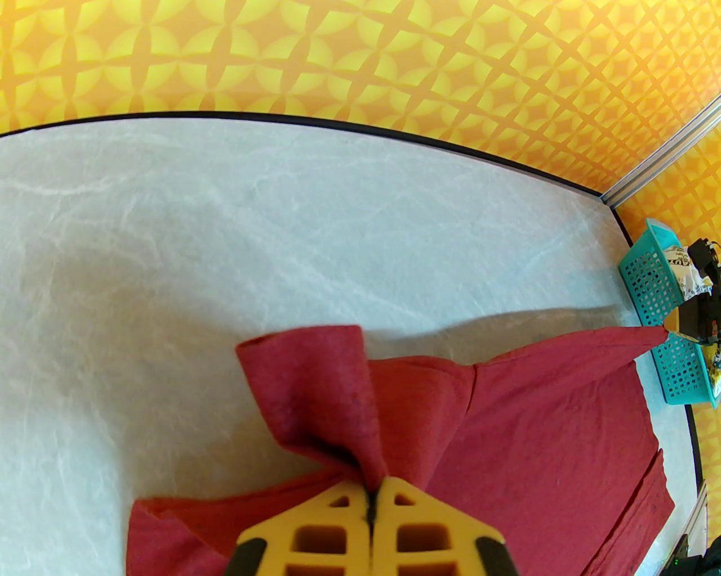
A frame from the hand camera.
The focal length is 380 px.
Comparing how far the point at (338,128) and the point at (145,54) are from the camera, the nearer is the point at (145,54).
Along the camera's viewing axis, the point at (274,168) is 316 mm out.
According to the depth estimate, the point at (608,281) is 510 mm from the camera.
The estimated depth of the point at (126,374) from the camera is 198 mm.
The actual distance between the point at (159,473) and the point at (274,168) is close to 262 mm.
